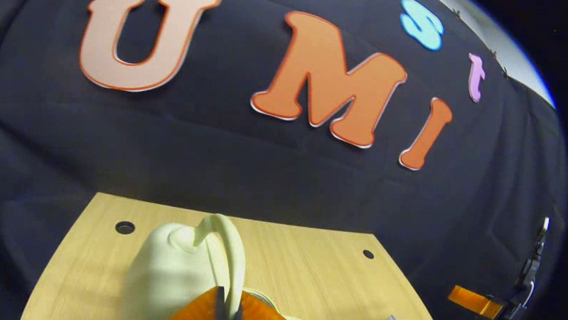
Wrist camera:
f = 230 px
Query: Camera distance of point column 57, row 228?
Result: 34.0cm
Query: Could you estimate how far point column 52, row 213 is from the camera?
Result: 32.8cm
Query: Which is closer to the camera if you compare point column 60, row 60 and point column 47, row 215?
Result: point column 60, row 60
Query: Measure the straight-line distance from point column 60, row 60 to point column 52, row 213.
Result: 43.3cm
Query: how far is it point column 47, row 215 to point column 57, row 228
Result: 5.5cm
